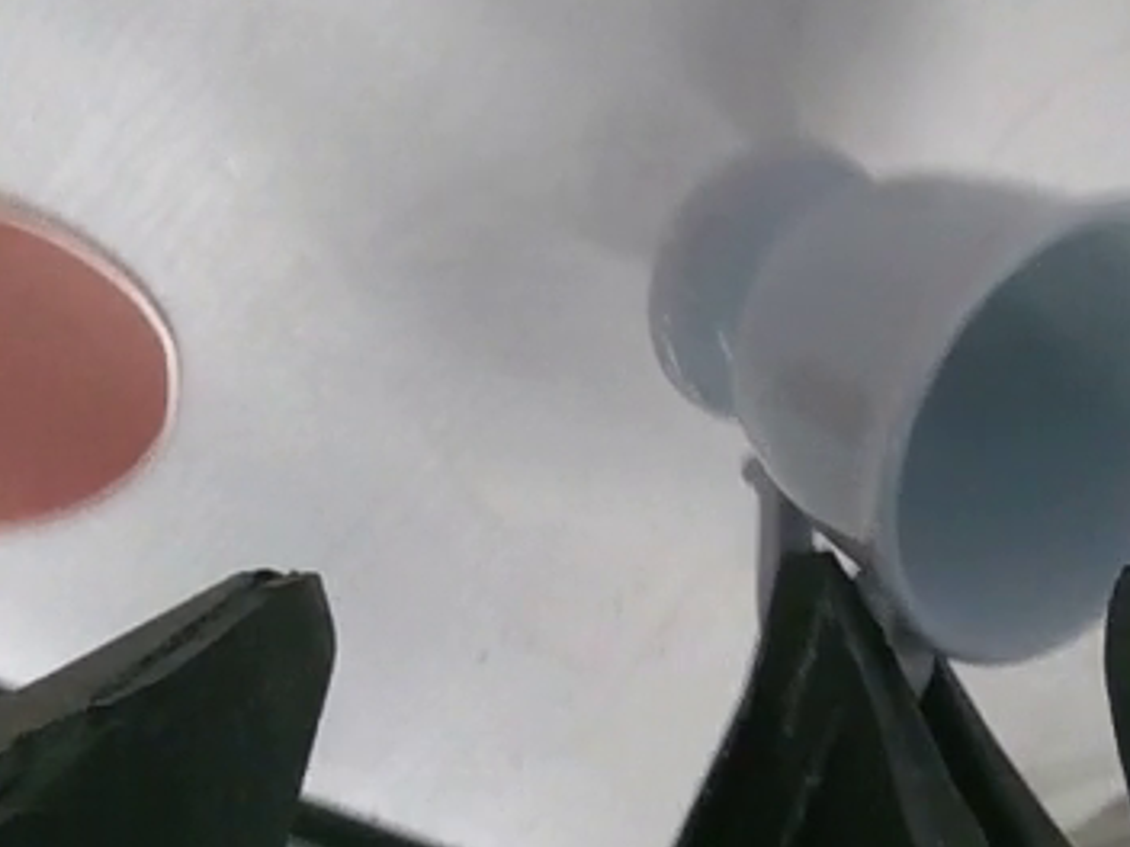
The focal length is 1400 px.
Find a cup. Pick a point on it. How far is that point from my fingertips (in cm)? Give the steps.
Where the fingertips would meet: pixel (704, 604), depth ~ 14.9 cm
Cup: pixel (980, 418), depth ~ 27.9 cm
Ahead = object depth - fingertip depth = 27.9 - 14.9 = 13.0 cm
Right of the fingertips ~ 5.4 cm
Down from the fingertips ~ -2.1 cm
Distance = sqrt(ahead**2 + right**2 + down**2) = sqrt(13.0**2 + 5.4**2 + (-2.1)**2) = 14.2 cm
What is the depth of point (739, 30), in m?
0.324
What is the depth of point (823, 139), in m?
0.349
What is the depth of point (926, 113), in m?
0.355
